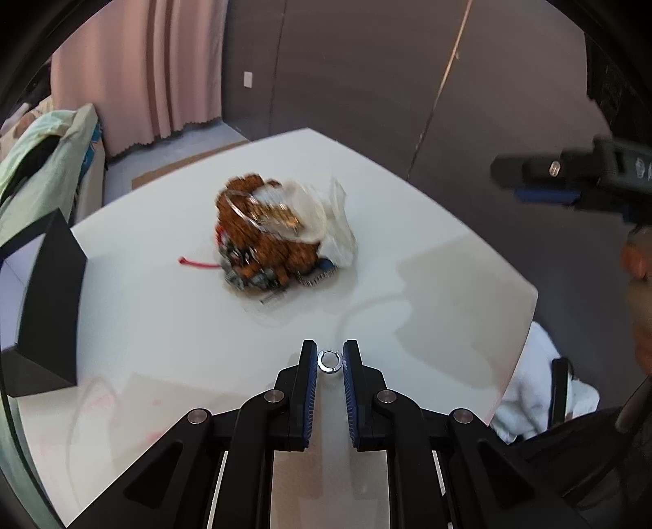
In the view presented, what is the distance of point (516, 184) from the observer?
0.093 meters

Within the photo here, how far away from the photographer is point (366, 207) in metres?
0.217

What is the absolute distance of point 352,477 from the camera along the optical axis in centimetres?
9.6

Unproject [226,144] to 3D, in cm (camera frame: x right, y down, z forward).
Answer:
(-54.6, -75.1, 112.6)

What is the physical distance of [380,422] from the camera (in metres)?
0.069

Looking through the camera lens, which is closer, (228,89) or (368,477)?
(368,477)

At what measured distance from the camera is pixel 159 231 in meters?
0.168

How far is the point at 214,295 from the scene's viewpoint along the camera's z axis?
146 mm

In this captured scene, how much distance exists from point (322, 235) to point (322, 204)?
0.066ft

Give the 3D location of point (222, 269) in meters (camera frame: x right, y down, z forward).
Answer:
(-0.071, -0.009, 0.158)

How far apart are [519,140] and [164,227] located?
23.25 inches

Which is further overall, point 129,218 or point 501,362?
point 129,218

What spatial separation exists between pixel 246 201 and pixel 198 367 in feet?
0.331

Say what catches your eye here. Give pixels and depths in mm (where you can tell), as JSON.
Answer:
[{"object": "small silver ring", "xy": [328, 361]}, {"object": "white pouch", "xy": [336, 232], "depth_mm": 145}, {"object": "open black box", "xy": [49, 301]}, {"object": "white table", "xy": [171, 326], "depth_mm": 128}]

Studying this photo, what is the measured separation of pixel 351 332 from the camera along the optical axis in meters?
0.146

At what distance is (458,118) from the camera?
0.409m

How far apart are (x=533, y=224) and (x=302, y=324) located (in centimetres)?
53.4

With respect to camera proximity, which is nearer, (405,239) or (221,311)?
(221,311)
